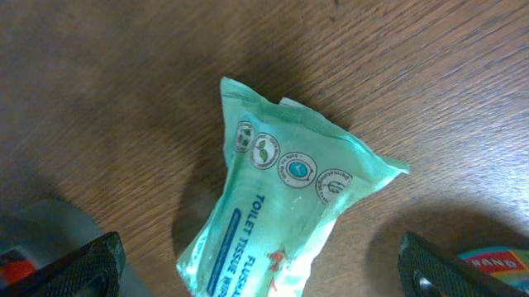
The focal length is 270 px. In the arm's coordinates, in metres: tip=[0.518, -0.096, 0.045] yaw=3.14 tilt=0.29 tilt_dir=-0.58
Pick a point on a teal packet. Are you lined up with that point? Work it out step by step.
Teal packet: pixel (306, 169)
Going straight down, the gripper lands at: (270, 224)
Offset right in the picture ≈ 0.013 m
Offset up in the picture ≈ 0.025 m
Picture right, in the arm's axes = (cos(yaw), sin(yaw)) = (cos(3.14), sin(3.14)) = (-1.000, 0.002)
Picture up, in the arm's axes = (-sin(yaw), cos(yaw)) = (-0.002, -1.000)
Move = offset right * picture right + offset up * picture up = 0.013 * (-1.000, 0.002) + 0.025 * (-0.002, -1.000) = (-0.013, -0.025) m
Target = tip + move = (0.518, -0.096) + (-0.013, -0.025) = (0.505, -0.121) m
Distance to move = sqrt((-0.013)^2 + (-0.025)^2) = 0.028 m
Lined up (within 0.02 m)? 0.028 >= 0.02, so no
